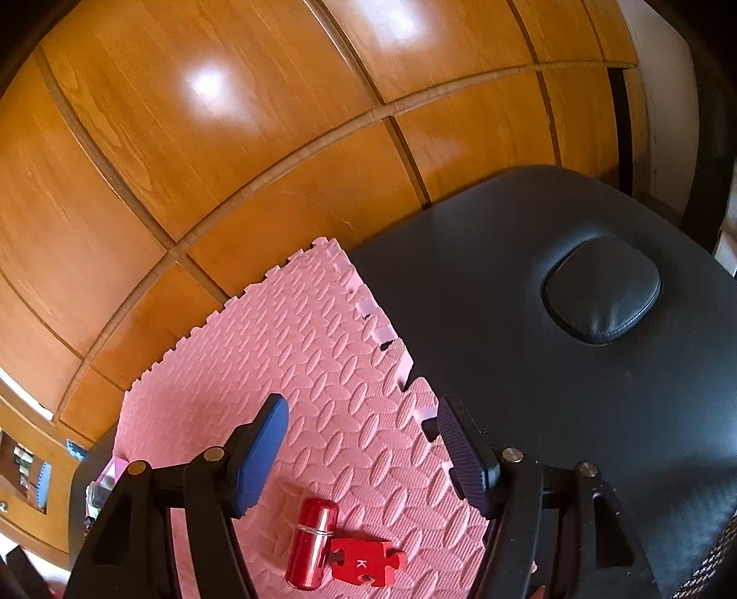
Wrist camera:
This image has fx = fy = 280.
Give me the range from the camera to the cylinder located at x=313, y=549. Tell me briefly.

Somewhere near 13.6cm.

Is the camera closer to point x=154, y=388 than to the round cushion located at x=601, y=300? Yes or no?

No.

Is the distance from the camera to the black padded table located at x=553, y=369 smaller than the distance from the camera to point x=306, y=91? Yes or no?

Yes.

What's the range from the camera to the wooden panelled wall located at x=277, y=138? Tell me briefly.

Estimated at 32.5cm.

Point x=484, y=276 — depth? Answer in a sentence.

It's 28.1cm away.

